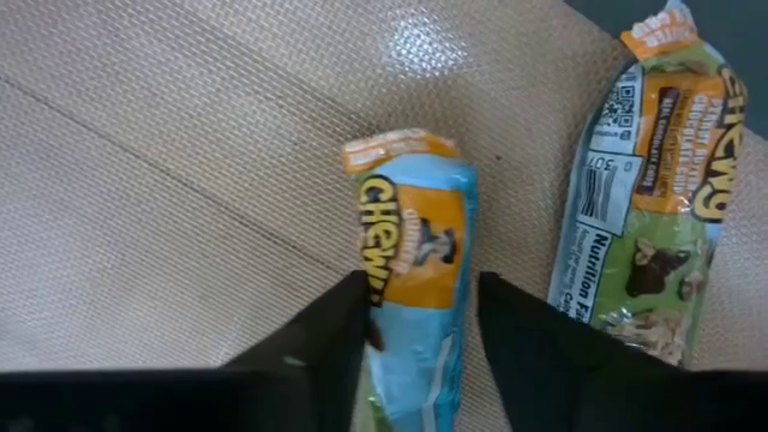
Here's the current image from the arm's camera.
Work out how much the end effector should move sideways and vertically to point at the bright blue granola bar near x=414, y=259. Left 0.4 cm, up 1.5 cm.
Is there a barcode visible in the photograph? Yes, a barcode is visible on the wrapper at the right.
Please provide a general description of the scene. Two wrapped snack bars with colourful packaging lie on a textured, light-coloured surface. Dark, blurred gripper fingers extend from the bottom edge of the view, on either side of the bar nearer the centre.
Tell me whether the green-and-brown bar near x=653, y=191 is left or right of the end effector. Right.
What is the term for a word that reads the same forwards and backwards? Such a word is called a palindrome.
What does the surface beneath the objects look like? The surface is beige or light grey-brown, with a fine woven-looking texture.
